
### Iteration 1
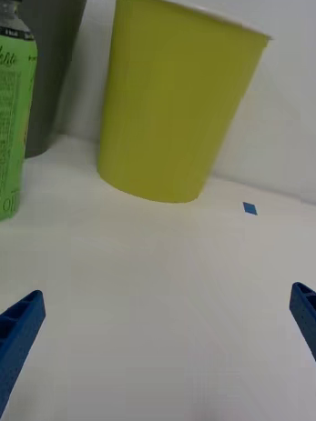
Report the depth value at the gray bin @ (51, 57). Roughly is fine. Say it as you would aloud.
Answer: Four hundred twenty-four millimetres
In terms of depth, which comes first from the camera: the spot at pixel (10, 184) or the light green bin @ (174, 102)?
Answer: The spot at pixel (10, 184)
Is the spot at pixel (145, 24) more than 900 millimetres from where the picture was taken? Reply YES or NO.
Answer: NO

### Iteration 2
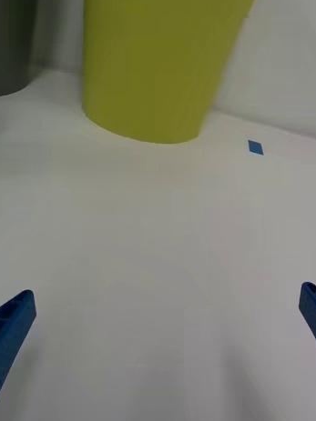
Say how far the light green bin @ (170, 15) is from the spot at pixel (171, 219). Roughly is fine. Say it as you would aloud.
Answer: One hundred eighty-nine millimetres
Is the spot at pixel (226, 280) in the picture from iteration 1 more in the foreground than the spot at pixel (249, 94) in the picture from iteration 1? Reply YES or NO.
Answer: YES

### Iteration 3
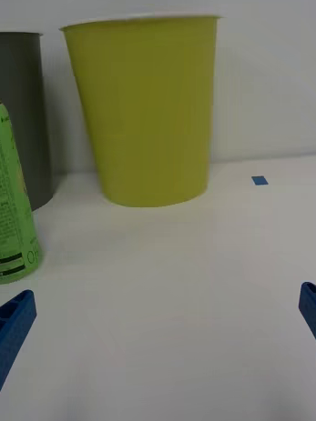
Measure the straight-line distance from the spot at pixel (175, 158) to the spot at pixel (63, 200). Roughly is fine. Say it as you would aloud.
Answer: One hundred eighty-five millimetres
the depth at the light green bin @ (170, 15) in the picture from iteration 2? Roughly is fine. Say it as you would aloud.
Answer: Three hundred twenty-one millimetres
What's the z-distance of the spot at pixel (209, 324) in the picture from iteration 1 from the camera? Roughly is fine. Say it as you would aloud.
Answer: Two hundred eighty-six millimetres
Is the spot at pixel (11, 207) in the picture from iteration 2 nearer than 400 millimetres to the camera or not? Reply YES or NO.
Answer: YES
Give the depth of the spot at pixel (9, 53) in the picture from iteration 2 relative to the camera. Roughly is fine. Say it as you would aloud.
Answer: Three hundred ninety-eight millimetres
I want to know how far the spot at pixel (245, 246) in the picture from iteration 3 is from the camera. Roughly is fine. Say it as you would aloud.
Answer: Three hundred sixty-nine millimetres
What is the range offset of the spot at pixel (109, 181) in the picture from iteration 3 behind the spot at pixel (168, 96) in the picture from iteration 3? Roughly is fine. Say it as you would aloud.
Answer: Seventy-eight millimetres
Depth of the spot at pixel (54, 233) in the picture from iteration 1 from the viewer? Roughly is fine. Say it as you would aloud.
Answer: Three hundred forty-three millimetres
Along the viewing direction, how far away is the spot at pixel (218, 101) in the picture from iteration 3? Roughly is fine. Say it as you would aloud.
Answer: Five hundred eighty-three millimetres
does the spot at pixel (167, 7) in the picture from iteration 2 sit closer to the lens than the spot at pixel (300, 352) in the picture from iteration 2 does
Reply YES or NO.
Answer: NO
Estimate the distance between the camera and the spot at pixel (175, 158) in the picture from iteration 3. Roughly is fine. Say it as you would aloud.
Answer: Four hundred fifty-one millimetres
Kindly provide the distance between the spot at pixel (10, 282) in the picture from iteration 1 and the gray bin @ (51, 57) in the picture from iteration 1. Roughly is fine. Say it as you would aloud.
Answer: Two hundred eighty-five millimetres
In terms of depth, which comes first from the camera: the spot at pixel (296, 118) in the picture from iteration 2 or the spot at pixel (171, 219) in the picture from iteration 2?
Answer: The spot at pixel (171, 219) in the picture from iteration 2
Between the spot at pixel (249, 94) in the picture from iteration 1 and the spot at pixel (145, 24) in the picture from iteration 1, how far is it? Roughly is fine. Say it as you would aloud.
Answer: Two hundred fifty-one millimetres
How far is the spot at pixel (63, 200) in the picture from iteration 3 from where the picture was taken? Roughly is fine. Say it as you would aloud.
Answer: Five hundred twenty-seven millimetres
